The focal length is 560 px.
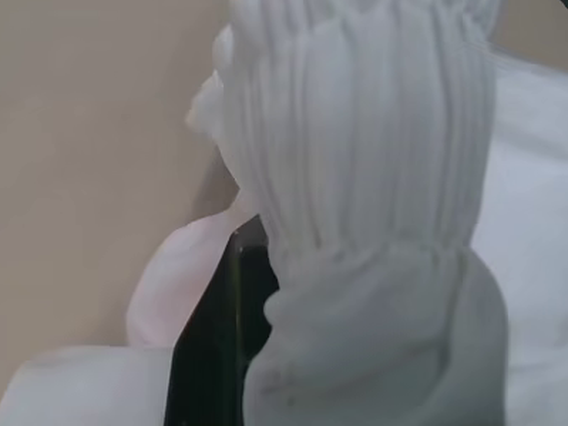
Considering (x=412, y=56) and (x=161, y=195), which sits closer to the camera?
(x=412, y=56)

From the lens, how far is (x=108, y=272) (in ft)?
0.739

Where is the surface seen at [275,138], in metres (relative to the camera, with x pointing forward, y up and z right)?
(0.080, 0.010, -0.001)

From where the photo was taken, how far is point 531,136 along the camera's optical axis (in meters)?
0.238

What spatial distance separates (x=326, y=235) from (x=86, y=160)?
213 mm

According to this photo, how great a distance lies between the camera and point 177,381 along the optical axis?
0.265 feet

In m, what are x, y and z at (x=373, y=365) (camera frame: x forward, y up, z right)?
(0.066, -0.018, 0.010)

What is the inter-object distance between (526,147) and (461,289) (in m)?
0.189

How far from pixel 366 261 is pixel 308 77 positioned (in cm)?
2.6

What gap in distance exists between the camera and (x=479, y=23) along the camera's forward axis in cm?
8.0

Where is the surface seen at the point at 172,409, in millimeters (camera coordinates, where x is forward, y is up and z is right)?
(78, -28, -16)

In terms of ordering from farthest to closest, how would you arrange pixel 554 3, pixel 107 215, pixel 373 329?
pixel 554 3
pixel 107 215
pixel 373 329

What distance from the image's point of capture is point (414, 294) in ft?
0.219

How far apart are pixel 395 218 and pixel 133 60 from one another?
0.849 ft

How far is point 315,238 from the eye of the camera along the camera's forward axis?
7.5 centimetres

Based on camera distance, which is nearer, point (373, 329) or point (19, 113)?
point (373, 329)

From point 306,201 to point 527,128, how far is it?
193 mm

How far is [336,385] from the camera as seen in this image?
6.8cm

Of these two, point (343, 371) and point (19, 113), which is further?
point (19, 113)

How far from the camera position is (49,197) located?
0.250 m

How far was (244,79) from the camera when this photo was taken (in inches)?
3.30

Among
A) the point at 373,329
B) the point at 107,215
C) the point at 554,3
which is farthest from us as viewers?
the point at 554,3
